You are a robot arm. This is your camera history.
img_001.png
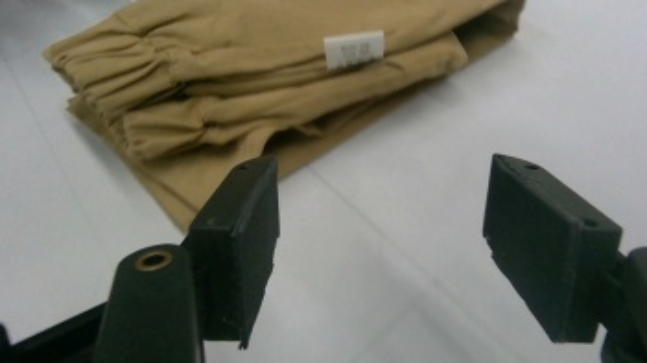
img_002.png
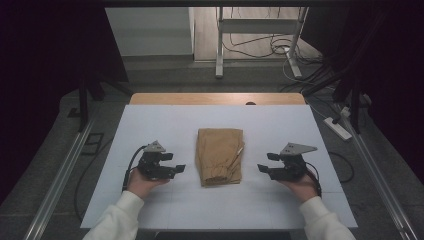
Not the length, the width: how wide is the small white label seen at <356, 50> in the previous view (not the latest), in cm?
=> 1.4
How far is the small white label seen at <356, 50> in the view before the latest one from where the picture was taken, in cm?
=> 18.7
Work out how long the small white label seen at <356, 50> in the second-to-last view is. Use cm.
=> 2.8
